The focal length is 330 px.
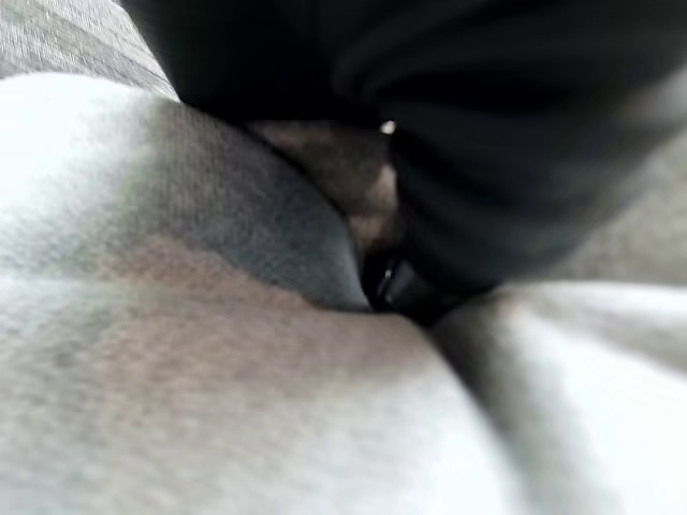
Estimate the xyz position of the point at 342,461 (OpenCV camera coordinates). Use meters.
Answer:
(-0.001, 0.028, 0.051)

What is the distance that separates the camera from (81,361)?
51 millimetres

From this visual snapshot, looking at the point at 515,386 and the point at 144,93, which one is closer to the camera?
the point at 515,386

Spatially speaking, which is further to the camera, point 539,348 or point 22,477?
point 539,348

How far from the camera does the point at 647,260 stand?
0.095 meters

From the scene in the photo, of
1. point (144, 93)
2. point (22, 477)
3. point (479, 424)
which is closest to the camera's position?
point (22, 477)

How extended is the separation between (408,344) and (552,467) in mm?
34

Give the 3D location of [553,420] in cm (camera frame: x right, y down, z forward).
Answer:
(4.0, 2.8, 6.6)

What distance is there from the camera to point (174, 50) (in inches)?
2.88

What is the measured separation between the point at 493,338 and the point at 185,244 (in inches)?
2.83

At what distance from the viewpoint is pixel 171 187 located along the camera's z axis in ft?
0.256

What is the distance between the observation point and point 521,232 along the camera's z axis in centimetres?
6.2

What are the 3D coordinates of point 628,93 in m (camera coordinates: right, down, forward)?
(0.035, -0.023, 0.042)

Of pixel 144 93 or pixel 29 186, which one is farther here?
pixel 144 93

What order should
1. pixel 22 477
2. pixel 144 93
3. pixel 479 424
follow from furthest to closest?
pixel 144 93 > pixel 479 424 > pixel 22 477

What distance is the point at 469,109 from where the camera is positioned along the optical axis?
0.049m

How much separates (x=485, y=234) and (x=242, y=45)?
0.063m

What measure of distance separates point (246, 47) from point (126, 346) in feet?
0.205

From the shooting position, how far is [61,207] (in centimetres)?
6.8

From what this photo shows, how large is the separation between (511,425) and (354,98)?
2.87 inches

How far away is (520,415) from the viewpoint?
6.7cm

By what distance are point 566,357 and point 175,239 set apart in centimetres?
8.9

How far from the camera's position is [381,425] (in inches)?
2.25
